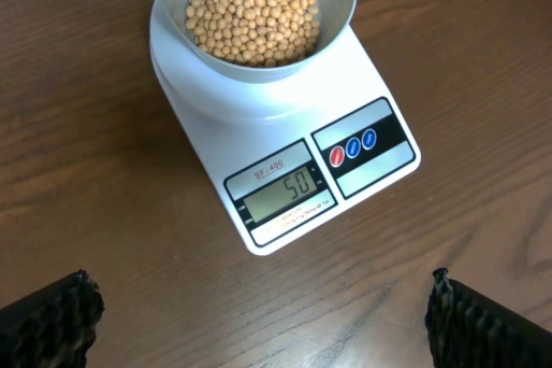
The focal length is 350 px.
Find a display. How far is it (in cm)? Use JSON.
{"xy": [291, 189], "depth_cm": 25.3}
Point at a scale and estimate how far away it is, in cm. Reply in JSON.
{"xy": [303, 142], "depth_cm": 25.6}
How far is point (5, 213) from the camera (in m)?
0.250
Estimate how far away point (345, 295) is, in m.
0.261
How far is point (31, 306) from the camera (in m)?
0.073
